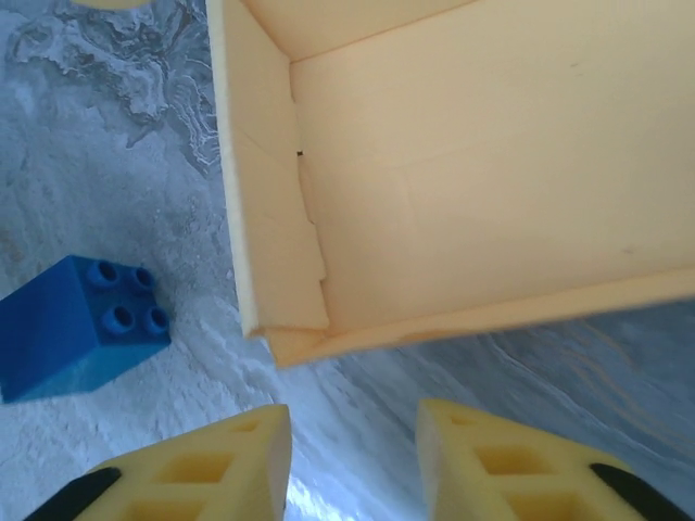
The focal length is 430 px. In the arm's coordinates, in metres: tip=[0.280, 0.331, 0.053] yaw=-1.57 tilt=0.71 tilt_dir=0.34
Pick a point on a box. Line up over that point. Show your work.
Box: at (447, 167)
Going straight down, the gripper lands at: (386, 404)
Gap right in the image ≈ 0.023 m
Gap up in the image ≈ 0.072 m
Image right, in the arm's axes = (cos(yaw), sin(yaw)) = (cos(-1.57), sin(-1.57)) = (0.001, -1.000)
Image up, in the arm's axes = (-sin(yaw), cos(yaw)) = (1.000, 0.001)
Move = gap right × image right + gap up × image up = 0.023 × (0.001, -1.000) + 0.072 × (1.000, 0.001) = (0.072, -0.023) m
Target = tip + move = (0.280, 0.331) + (0.072, -0.023) = (0.352, 0.308) m
Distance to move = √(0.072² + (-0.023)²) = 0.076 m
Lined up before the move (within 0.02 m)? 0.076 ≥ 0.02, so no
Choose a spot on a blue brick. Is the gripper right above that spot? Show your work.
Blue brick: at (83, 322)
Going straight down, the gripper lands at: (386, 404)
Gap right in the image ≈ -0.082 m
Gap up in the image ≈ 0.025 m
Image right, in the arm's axes = (cos(yaw), sin(yaw)) = (cos(-1.57), sin(-1.57)) = (0.001, -1.000)
Image up, in the arm's axes = (-sin(yaw), cos(yaw)) = (1.000, 0.001)
Move = gap right × image right + gap up × image up = -0.082 × (0.001, -1.000) + 0.025 × (1.000, 0.001) = (0.025, 0.082) m
Target = tip + move = (0.280, 0.331) + (0.025, 0.082) = (0.305, 0.413) m
Distance to move = √(0.025² + 0.082²) = 0.086 m
Lined up (within 0.02 m)? 0.086 ≥ 0.02, so no
